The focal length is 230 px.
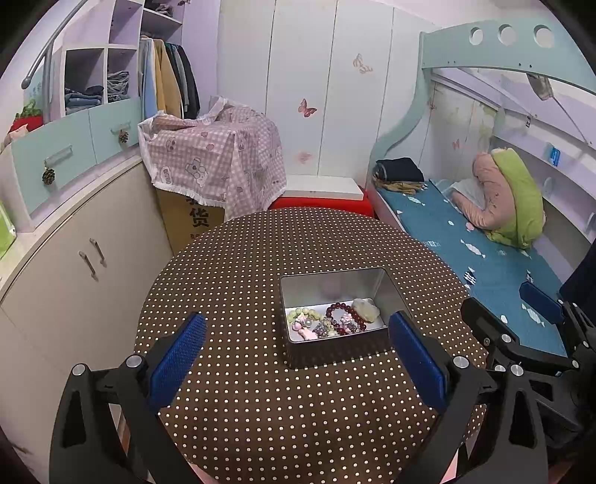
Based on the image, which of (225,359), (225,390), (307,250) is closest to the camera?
(225,390)

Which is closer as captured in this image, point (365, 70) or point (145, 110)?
point (145, 110)

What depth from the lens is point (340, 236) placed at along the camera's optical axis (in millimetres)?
472

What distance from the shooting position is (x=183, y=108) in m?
1.036

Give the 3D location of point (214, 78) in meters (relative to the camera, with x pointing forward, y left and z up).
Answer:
(1.128, 0.557, 1.121)

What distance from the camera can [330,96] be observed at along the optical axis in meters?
1.304

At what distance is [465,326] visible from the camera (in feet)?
0.958

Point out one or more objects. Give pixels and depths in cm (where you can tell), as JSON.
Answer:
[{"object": "pale stone", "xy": [367, 309], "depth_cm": 31.8}, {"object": "table", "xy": [242, 402], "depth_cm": 21.1}, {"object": "bed", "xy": [465, 238], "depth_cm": 104.4}, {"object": "pink checked cloth", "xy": [215, 163], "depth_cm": 82.0}, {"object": "pale green bead bracelet", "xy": [303, 314]}, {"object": "tin", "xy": [331, 351], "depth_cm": 23.5}]

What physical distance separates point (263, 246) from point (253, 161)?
72.3cm

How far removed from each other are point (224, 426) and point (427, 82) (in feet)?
6.433

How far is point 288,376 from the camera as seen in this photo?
0.243 meters

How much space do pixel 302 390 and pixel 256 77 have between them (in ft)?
5.405

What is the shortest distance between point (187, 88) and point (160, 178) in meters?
0.678

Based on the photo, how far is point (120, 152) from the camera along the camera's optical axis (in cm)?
71.9

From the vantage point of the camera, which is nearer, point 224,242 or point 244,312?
point 244,312

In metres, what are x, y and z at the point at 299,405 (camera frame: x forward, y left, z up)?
(0.215, -0.001, -0.173)

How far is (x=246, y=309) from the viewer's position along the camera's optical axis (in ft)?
1.043

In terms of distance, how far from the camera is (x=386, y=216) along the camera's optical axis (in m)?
1.336
